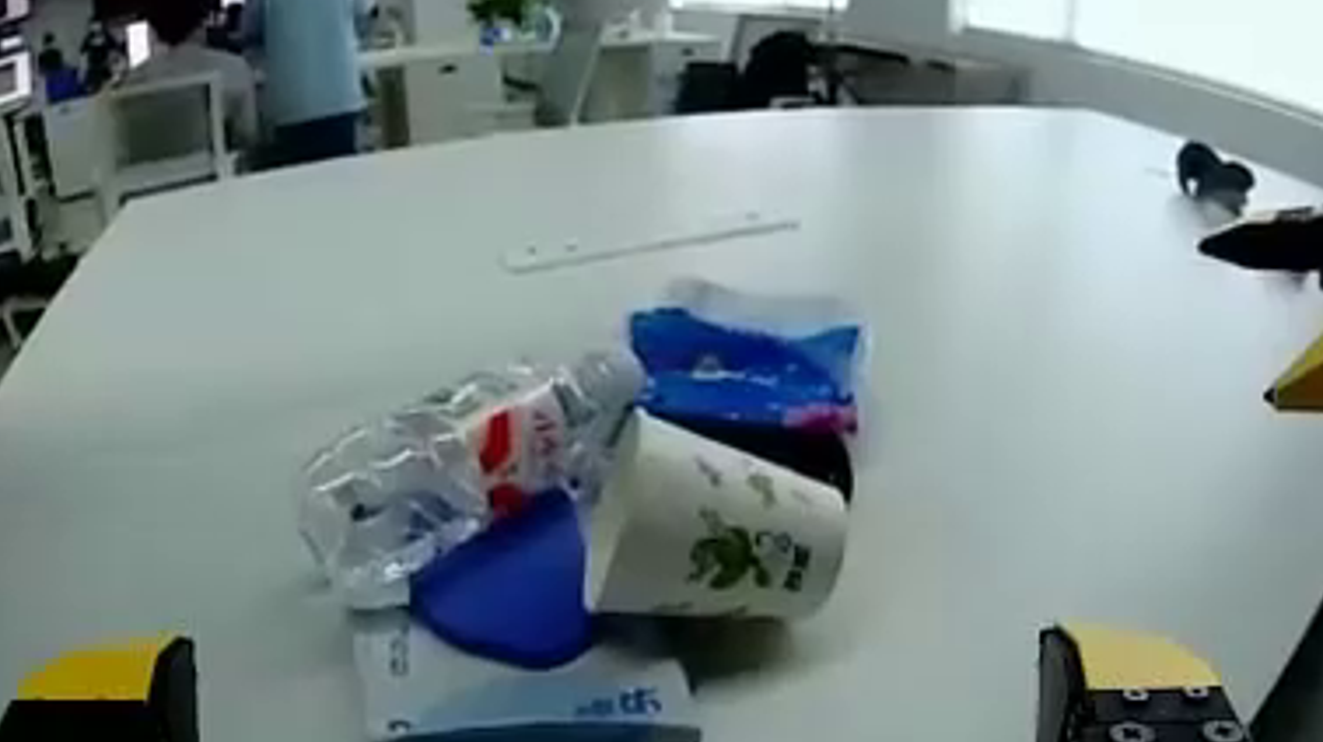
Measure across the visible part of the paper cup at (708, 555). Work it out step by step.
Real size ≈ 6.1 cm
Edges: (684, 618), (748, 455)
Size in pixels = √((748 − 684)² + (618 − 455)²) = 175 px
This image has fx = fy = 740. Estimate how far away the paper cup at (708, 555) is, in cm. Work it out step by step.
Distance from the camera = focal length × real size ÷ size in pixels = 740 × 6.1 ÷ 175 = 25.8 cm
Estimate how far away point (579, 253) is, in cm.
65.0
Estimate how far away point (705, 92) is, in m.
2.888
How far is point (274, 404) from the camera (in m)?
0.426
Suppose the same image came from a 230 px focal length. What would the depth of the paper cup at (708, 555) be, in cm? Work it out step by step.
Distance from the camera = focal length × real size ÷ size in pixels = 230 × 6.1 ÷ 175 = 8.0 cm
